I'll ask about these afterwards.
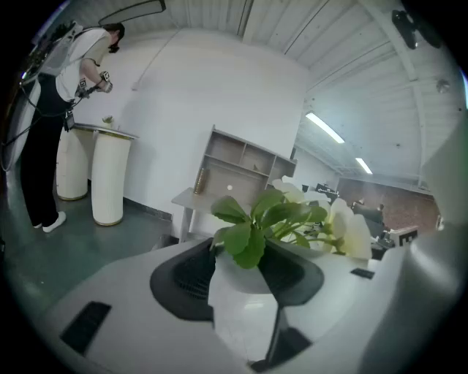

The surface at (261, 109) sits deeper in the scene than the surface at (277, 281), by 94 cm.
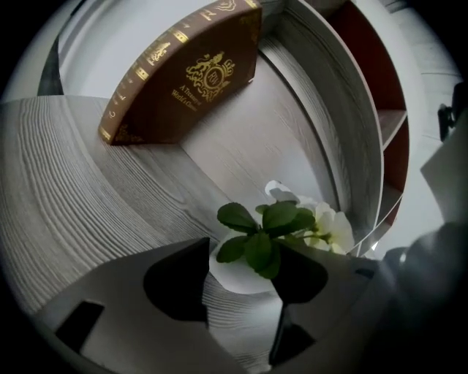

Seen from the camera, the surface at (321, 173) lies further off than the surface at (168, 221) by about 15 cm.
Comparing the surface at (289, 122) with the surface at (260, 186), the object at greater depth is the surface at (260, 186).
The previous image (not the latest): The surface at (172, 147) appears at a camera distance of 93 cm.
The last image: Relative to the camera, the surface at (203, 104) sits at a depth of 16 cm.
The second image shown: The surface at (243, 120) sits 21 cm from the camera.
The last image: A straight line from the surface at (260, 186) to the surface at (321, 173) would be 18 cm long.
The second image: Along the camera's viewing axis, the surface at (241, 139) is 23 cm out.
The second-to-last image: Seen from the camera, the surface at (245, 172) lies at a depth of 108 cm.
